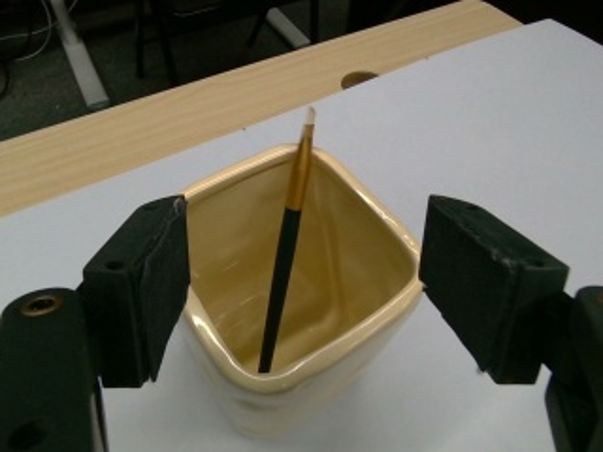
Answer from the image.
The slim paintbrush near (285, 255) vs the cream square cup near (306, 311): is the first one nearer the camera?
yes

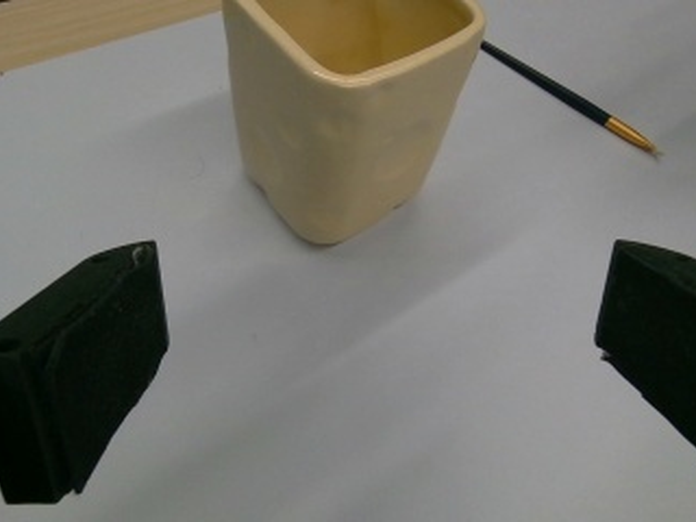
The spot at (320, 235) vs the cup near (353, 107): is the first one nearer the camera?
no

